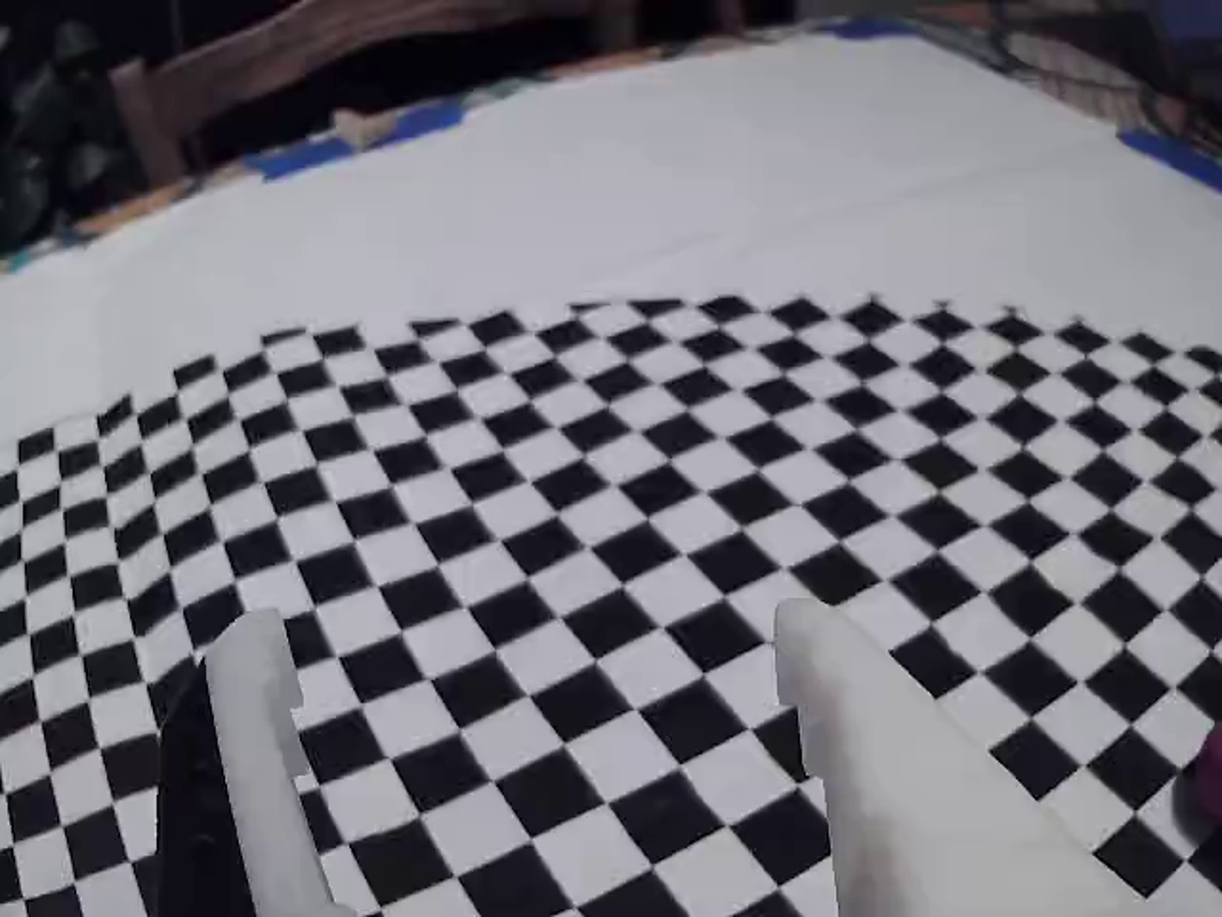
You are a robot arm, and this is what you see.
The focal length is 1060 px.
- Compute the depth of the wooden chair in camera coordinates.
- It's 60.7 centimetres away.
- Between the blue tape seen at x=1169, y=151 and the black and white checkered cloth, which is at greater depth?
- My answer is the blue tape.
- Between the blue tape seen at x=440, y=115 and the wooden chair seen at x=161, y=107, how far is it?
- 21.3 centimetres or so.
